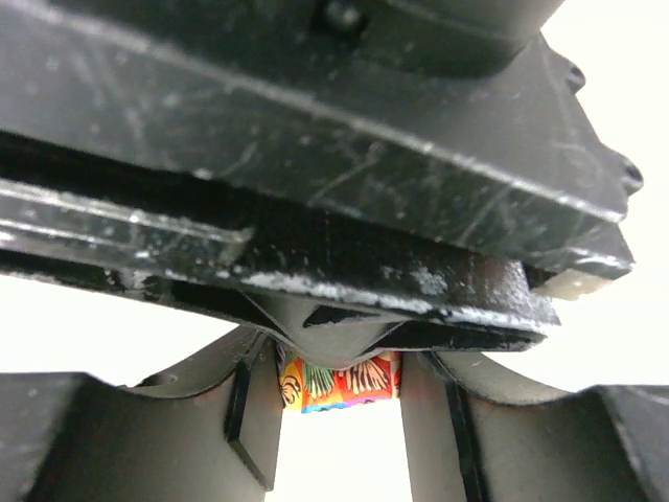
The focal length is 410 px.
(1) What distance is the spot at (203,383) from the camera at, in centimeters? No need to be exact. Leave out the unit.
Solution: 7
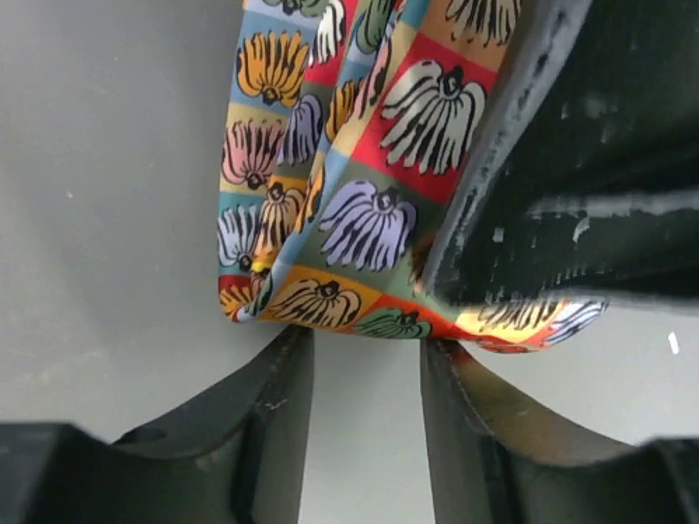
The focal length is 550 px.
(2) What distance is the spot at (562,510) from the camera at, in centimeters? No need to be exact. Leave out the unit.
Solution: 5
